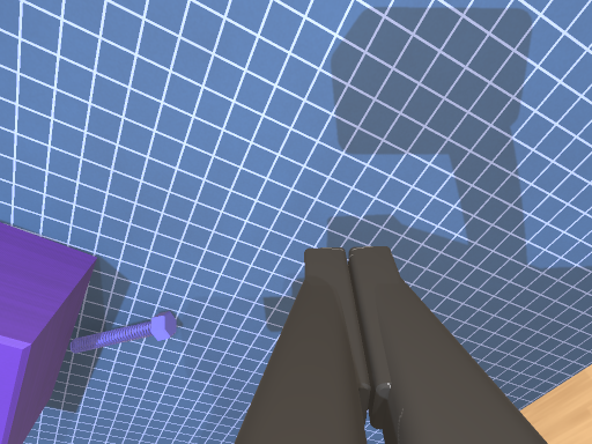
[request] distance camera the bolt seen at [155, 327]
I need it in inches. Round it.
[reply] Around 5 in.
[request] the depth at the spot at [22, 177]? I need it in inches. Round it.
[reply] Around 4 in.
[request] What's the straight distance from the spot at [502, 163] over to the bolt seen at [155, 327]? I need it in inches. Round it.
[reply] Around 5 in.
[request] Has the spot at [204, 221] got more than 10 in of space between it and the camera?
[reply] No.
